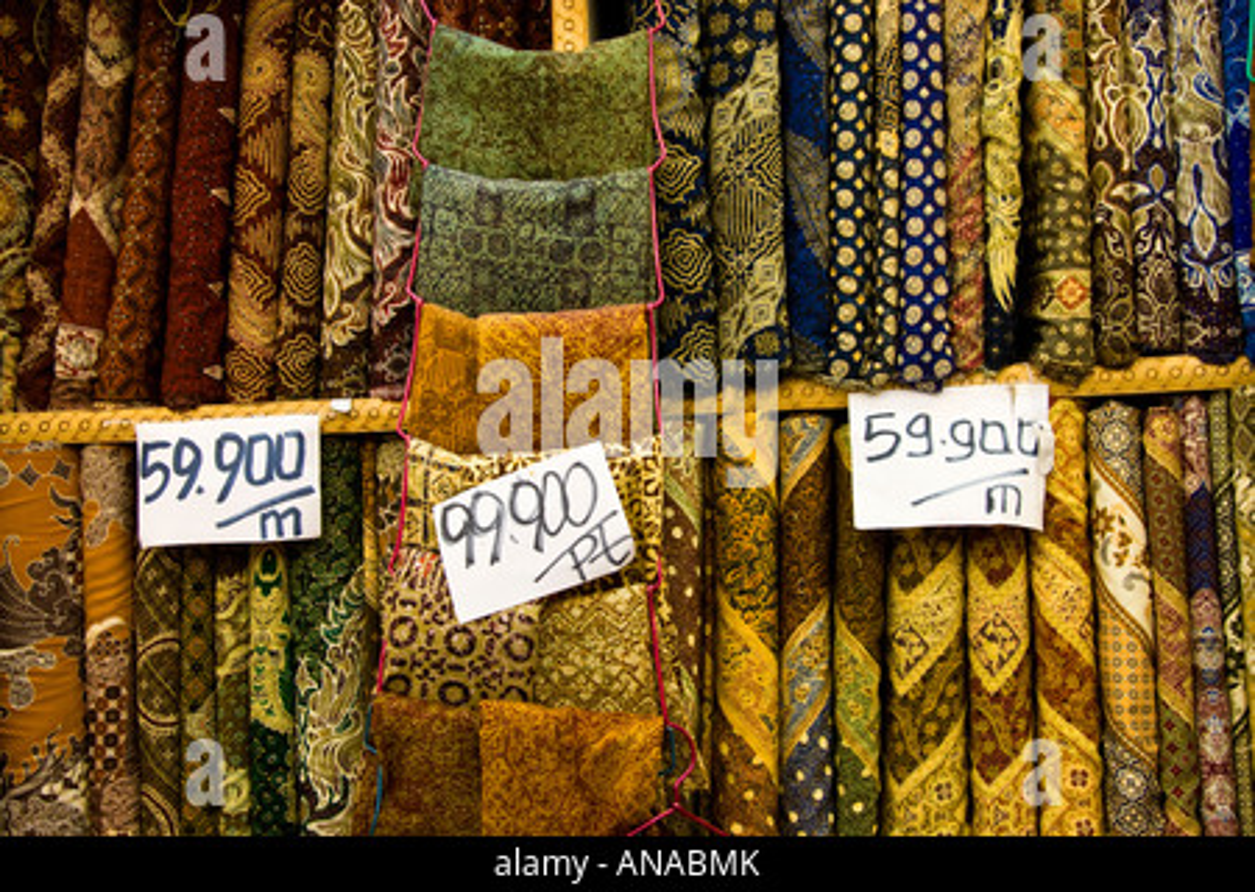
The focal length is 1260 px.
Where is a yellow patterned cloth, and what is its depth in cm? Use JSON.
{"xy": [1122, 620], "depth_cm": 145.8}
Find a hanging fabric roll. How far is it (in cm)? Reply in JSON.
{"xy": [1069, 634], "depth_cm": 146.2}
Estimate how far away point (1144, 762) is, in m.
1.44
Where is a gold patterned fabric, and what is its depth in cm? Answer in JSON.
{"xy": [1206, 628], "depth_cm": 143.7}
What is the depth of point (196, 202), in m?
1.57
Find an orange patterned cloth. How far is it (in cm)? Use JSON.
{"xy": [534, 372], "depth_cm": 142.6}
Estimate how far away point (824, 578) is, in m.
1.51
